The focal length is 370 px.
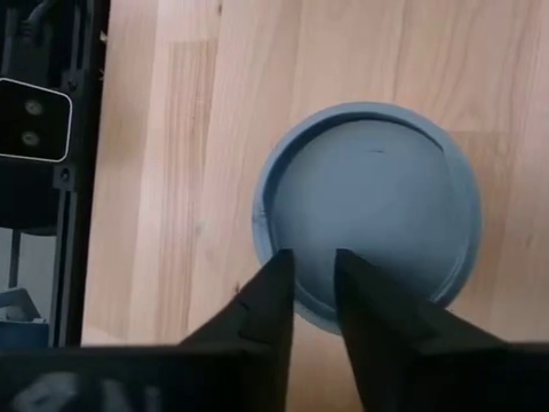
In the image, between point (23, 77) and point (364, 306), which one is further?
point (23, 77)

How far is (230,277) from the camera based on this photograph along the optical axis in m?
0.19

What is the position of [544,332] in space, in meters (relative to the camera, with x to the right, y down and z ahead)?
(0.093, 0.044, 0.124)

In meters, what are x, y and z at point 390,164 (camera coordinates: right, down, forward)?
(0.032, -0.012, 0.102)

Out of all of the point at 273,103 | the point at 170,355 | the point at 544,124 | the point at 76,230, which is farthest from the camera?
the point at 76,230

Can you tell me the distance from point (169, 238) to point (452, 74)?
0.16m

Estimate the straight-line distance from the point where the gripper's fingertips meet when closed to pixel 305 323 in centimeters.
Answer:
7.1

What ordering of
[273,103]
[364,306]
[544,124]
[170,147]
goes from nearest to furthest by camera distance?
[364,306] → [544,124] → [273,103] → [170,147]

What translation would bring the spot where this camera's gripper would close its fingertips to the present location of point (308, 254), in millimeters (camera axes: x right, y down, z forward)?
(-4, -4, 2)

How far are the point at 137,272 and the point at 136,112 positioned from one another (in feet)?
0.32

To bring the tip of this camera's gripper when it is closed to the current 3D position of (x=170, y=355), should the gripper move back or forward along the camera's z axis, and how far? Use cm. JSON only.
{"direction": "back", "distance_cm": 7.5}

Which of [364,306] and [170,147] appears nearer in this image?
[364,306]

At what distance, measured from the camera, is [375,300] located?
0.07 meters

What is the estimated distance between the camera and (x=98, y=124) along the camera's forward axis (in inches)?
9.84

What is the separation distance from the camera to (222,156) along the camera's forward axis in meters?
0.19

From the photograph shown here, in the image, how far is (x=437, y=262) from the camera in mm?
97

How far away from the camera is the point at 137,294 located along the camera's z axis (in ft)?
0.74

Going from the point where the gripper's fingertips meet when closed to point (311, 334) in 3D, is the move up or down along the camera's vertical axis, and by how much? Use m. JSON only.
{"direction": "down", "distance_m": 0.040}

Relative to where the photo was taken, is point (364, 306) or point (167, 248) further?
point (167, 248)

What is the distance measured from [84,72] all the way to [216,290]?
6.56 inches

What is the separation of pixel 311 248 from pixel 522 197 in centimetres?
7.9

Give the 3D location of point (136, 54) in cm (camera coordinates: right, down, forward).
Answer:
(-8.3, -9.2, 22.6)

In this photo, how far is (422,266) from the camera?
9.9 centimetres

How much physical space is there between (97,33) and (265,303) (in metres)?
0.25

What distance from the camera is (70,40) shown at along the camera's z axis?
0.814 ft

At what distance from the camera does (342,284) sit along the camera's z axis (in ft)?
0.31

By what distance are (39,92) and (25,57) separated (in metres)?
0.02
